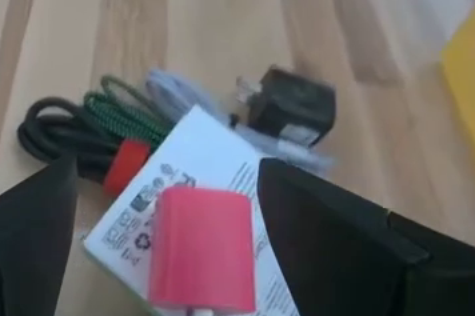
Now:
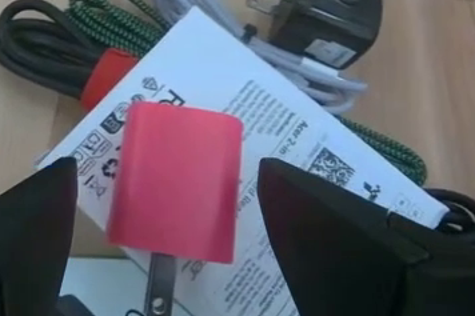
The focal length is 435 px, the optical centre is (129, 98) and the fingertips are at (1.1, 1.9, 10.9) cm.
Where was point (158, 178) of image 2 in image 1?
[188, 245]
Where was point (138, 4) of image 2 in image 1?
[140, 99]
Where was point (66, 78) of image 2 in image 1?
[90, 165]
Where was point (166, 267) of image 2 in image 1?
out of view
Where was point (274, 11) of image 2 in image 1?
[250, 101]
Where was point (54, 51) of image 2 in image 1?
[76, 142]
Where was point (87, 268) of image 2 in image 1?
out of view
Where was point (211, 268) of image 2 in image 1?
out of view
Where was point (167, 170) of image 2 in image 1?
[199, 239]
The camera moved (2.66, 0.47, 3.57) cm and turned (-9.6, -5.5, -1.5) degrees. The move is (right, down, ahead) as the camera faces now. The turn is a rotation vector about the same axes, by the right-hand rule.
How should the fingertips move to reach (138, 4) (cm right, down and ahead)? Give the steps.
Same point in image 1: (140, 99)
Lens distortion: small
Corrected for the turn = (140, 99) rotated by (9.6, 5.5, 1.5) degrees = (183, 26)
Parallax in x = 183 - 138 = 45 px
Pixels from centre = 183 - 129 = 54 px
Depth = (focal length * move right - pixels from centre * move ahead) / parallax = (435 * 2.66 - 54 * 3.57) / 45 = (1157.1 - 192.78) / 45 = 964.32 / 45 = 21.4 cm
Right of the camera = (x - centre x) * depth / focal length = (138 - 129) * 21.4 / 435 = 0.4 cm
Down from the camera = (y - centre y) * depth / focal length = (4 - 98) * 21.4 / 435 = -4.6 cm
Offset = (right, down, depth) - fingertips = (0.4, -4.6, 21.4) - (1.1, 1.9, 10.9) = (-0.7, -6.5, 10.5) cm
Is that point where the fingertips would close? no
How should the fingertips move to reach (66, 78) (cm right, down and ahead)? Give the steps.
Same point in image 1: (90, 165)
Lens distortion: small
Corrected for the turn = (90, 165) rotated by (9.6, 5.5, 1.5) degrees = (131, 91)
Parallax in x = 131 - 66 = 65 px
Pixels from centre = 131 - 129 = 2 px
Depth = (focal length * move right - pixels from centre * move ahead) / parallax = (435 * 2.66 - 2 * 3.57) / 65 = (1157.1 - 7.14) / 65 = 1149.96 / 65 = 17.7 cm
Right of the camera = (x - centre x) * depth / focal length = (66 - 129) * 17.7 / 435 = -2.6 cm
Down from the camera = (y - centre y) * depth / focal length = (78 - 98) * 17.7 / 435 = -0.8 cm
Offset = (right, down, depth) - fingertips = (-2.6, -0.8, 17.7) - (1.1, 1.9, 10.9) = (-3.7, -2.7, 6.8) cm
Is that point where the fingertips would close? no
